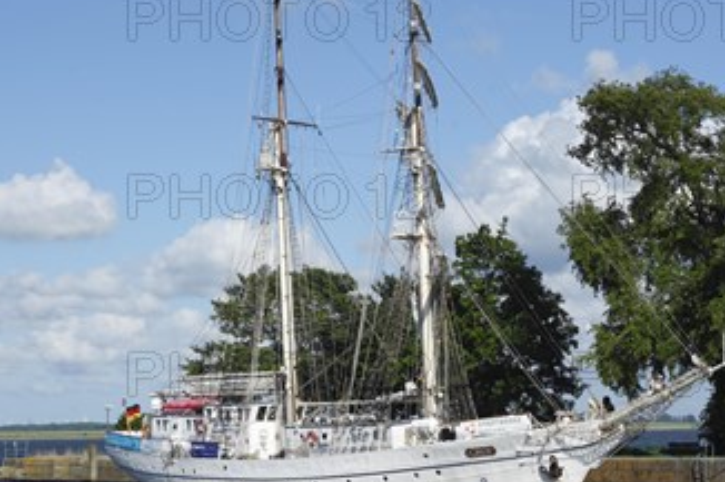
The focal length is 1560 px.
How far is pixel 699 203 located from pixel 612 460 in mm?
14050

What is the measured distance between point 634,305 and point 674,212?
5642mm

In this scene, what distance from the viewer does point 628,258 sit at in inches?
3134

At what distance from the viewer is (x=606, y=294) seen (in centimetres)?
7994

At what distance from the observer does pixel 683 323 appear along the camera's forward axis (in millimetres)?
76960

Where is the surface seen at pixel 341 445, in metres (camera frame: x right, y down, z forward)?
(-1.07, 10.34, 78.57)

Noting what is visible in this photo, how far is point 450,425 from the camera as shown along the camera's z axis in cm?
7852

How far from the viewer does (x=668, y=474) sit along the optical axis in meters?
73.7

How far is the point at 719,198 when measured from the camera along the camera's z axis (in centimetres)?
7748

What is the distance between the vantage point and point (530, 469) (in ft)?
238

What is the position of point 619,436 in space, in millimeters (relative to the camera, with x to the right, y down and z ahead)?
(12126, 9242, 73548)

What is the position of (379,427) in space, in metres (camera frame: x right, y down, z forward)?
(0.84, 9.38, 78.04)

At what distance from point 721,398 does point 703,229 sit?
8536mm

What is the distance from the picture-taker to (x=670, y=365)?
250 feet

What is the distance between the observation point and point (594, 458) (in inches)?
2890

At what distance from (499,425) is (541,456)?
8.89ft

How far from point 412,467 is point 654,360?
13.3 metres

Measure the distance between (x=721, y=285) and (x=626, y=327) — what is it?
16.8ft
